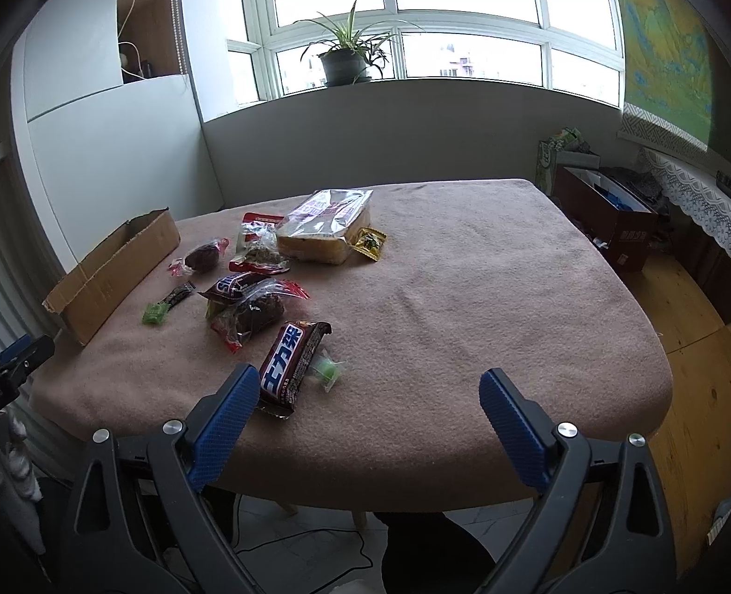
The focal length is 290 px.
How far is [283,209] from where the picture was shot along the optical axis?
428mm

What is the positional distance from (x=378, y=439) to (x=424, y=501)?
0.173ft

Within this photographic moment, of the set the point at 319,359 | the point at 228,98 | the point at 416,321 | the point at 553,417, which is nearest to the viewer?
the point at 553,417

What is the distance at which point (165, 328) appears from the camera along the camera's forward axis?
0.805 ft

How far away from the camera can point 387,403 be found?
168 mm

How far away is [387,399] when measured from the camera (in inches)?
6.68

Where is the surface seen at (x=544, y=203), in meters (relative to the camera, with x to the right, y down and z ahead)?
(0.258, -0.132, 0.337)

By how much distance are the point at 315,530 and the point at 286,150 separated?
1153mm

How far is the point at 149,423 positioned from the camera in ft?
0.529

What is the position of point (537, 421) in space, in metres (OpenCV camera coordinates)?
(0.051, 0.038, 0.068)

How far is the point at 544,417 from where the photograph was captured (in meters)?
0.070

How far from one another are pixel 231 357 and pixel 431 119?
815 millimetres

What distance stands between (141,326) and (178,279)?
3.47 inches

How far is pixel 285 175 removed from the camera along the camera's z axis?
0.843 meters

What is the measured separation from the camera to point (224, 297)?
215 mm

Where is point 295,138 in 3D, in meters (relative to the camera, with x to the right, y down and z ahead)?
(-0.216, -0.485, 0.764)

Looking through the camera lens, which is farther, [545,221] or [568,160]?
[568,160]

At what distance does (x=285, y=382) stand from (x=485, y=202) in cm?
34.3

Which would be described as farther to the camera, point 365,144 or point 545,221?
point 365,144

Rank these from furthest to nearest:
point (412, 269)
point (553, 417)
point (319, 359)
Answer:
point (412, 269), point (319, 359), point (553, 417)

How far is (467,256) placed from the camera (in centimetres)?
27.1

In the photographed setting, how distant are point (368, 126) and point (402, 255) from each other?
0.642m

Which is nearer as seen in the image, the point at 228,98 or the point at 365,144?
the point at 365,144
